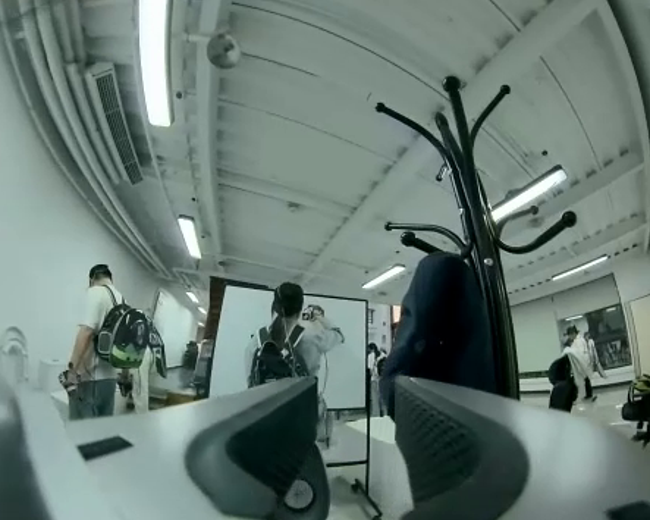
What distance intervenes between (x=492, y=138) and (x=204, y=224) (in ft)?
12.40

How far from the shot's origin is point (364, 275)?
4.48 metres

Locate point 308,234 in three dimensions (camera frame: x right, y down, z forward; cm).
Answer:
(-25.4, -40.1, 345.9)

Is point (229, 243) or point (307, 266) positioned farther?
point (307, 266)

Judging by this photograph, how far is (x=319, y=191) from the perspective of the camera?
2.55m

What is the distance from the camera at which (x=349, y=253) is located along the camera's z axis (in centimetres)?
384.7

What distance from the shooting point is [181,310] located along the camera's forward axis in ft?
16.06

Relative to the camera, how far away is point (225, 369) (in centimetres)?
151.4

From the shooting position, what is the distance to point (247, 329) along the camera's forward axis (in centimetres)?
167.7

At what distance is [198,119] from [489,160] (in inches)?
102.90

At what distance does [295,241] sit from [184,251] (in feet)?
7.70

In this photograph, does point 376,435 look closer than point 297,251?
Yes

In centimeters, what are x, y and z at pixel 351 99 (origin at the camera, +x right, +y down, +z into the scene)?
(17.9, -125.0, 151.2)

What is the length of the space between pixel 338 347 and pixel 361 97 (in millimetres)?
1960

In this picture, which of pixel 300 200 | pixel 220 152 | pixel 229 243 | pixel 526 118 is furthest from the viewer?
pixel 229 243

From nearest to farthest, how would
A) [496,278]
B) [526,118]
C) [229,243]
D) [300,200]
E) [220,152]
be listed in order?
[496,278] → [526,118] → [220,152] → [300,200] → [229,243]

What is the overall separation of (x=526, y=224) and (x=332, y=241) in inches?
107.65

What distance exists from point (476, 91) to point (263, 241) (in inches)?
136.15

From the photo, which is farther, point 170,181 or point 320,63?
point 170,181

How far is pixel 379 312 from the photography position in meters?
4.82

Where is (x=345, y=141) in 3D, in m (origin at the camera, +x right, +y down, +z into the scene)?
(0.171, -1.083, 1.901)

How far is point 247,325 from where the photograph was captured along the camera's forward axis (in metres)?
1.69

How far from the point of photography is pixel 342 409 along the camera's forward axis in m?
1.47
